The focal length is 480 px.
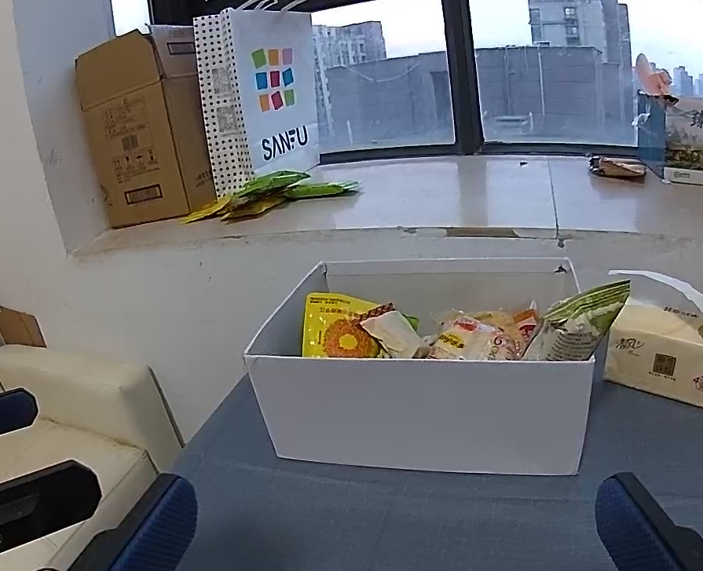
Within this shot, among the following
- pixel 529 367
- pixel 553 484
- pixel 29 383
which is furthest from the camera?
pixel 29 383

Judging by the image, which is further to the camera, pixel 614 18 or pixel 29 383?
pixel 29 383

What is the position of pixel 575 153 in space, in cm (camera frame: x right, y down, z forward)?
(49.6, -31.1, 98.3)

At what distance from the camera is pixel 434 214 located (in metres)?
0.66

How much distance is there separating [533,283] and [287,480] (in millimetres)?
330

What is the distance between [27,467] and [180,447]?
0.38m

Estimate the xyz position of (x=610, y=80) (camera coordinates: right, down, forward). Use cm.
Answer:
(57.0, -48.4, 91.4)

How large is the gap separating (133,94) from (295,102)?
1.268 feet

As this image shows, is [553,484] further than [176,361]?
No

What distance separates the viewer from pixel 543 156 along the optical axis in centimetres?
97.9

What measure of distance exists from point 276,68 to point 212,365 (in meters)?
0.64

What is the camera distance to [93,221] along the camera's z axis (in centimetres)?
94.3

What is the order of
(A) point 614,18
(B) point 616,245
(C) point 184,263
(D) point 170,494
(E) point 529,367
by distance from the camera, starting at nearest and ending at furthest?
(D) point 170,494, (E) point 529,367, (B) point 616,245, (C) point 184,263, (A) point 614,18

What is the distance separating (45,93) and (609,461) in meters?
1.10

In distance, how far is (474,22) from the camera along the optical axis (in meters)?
0.97

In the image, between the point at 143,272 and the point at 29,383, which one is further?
the point at 29,383

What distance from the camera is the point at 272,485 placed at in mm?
414

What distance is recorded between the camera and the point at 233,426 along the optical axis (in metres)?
0.50

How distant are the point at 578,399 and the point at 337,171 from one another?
845mm

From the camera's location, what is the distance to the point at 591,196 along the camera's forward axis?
0.67 m

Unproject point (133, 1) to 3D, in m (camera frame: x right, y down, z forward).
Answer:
(-0.600, -0.784, 1.057)

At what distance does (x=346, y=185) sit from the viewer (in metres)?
0.83

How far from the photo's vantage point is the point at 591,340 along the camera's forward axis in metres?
0.31
